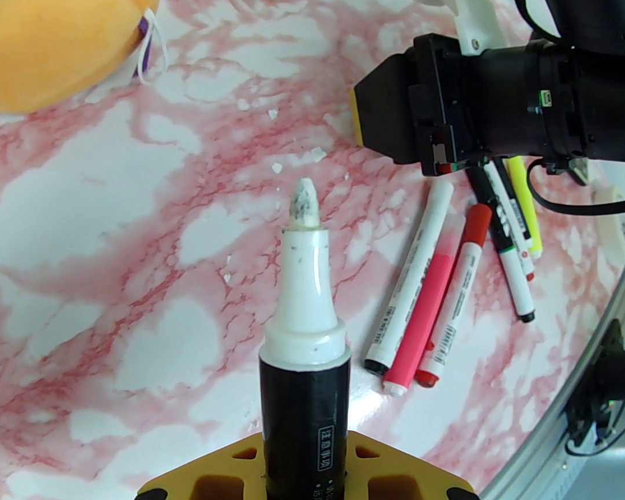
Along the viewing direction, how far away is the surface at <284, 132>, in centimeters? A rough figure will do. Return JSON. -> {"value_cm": 23}
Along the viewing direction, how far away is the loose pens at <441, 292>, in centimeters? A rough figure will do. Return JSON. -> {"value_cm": 24}
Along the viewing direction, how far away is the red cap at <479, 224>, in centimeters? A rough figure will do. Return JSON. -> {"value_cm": 27}
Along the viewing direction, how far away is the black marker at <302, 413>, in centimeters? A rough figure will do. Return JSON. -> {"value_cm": 5}
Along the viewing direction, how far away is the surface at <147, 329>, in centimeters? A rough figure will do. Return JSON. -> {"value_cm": 17}
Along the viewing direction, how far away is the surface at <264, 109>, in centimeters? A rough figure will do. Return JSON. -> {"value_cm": 23}
